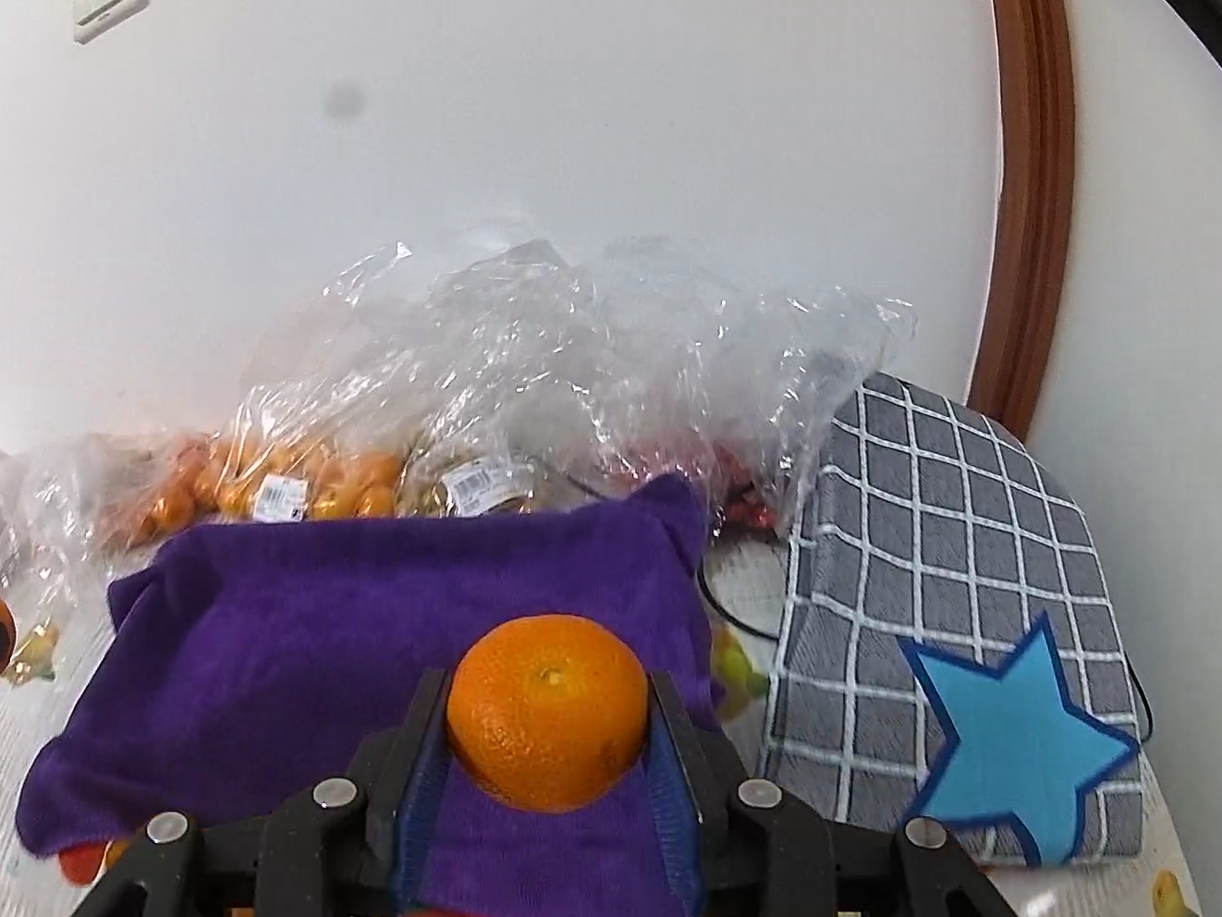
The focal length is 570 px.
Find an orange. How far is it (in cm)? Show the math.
Pixel: (547, 698)
Edge pixels: (446, 713), (646, 713)
Apparent size = 646 − 446 = 200 px
True size ≈ 3.7 cm
Depth = focal length × true size / apparent size = 570 × 3.7 / 200 = 10.5 cm
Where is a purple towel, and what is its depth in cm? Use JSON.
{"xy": [265, 648], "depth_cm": 31.2}
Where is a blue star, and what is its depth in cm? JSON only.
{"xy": [1009, 715], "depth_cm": 20.9}
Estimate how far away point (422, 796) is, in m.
0.079
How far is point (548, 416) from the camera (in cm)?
37.8
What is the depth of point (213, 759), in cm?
25.0
